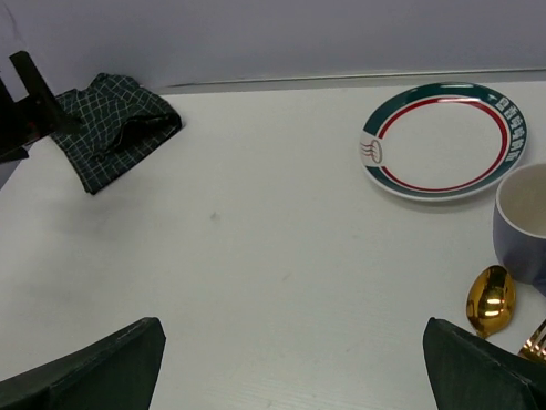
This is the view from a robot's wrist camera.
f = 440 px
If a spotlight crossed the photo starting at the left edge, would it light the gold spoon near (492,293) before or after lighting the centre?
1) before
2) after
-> 2) after
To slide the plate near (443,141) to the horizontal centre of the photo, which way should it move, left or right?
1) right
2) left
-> 2) left
